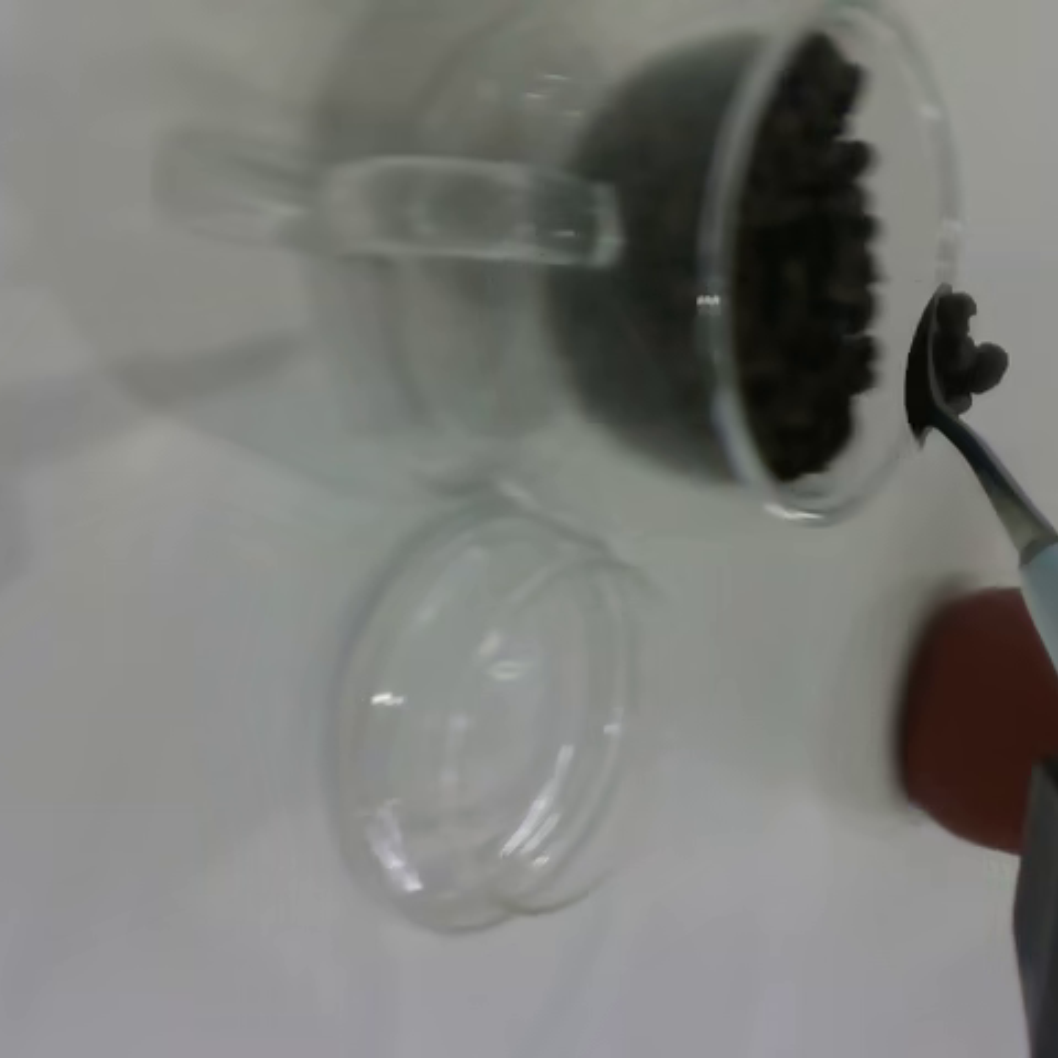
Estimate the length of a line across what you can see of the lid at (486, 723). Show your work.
Real size ≈ 9.5 cm
Opposite edges: (479, 926), (494, 498)
Size in pixels = √((494 − 479)² + (926 − 498)²) = 428 px
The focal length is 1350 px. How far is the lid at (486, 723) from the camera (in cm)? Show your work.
Depth = focal length × real size ÷ size in pixels = 1350 × 9.5 ÷ 428 = 30.0 cm
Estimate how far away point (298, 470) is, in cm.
24.0
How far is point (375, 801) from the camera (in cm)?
26.7
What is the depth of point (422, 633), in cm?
27.0
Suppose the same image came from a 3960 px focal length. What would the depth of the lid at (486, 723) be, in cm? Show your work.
Depth = focal length × real size ÷ size in pixels = 3960 × 9.5 ÷ 428 = 87.9 cm
